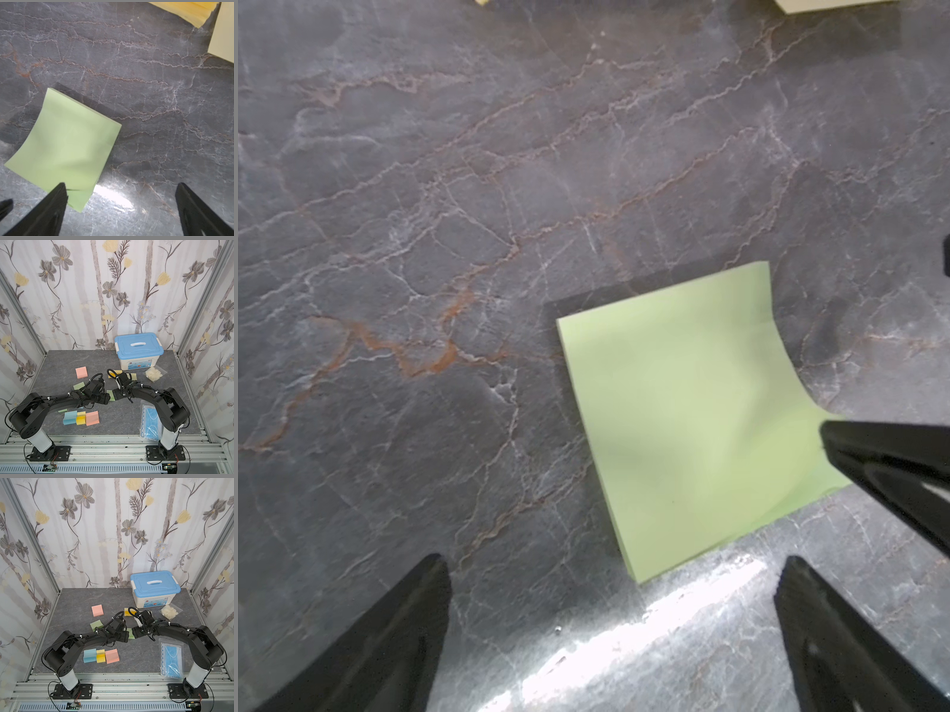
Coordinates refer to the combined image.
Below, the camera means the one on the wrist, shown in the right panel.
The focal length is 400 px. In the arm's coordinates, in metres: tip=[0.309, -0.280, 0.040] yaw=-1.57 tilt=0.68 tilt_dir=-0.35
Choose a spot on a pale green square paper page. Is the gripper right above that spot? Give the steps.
Pale green square paper page: pixel (682, 419)
Spot straight below the gripper: (583, 542)
Error right in the image ≈ 0.031 m
Error up in the image ≈ 0.035 m
Image right, in the arm's axes = (cos(yaw), sin(yaw)) = (cos(-1.57), sin(-1.57)) = (0.001, -1.000)
Image up, in the arm's axes = (-sin(yaw), cos(yaw)) = (1.000, 0.001)
Move = error right × image right + error up × image up = 0.031 × (0.001, -1.000) + 0.035 × (1.000, 0.001) = (0.035, -0.031) m
New position = tip + move = (0.309, -0.280) + (0.035, -0.031) = (0.344, -0.311) m
Length of the move = √(0.035² + (-0.031)²) = 0.047 m
Lined up (within 0.02 m)? 0.047 ≥ 0.02, so no
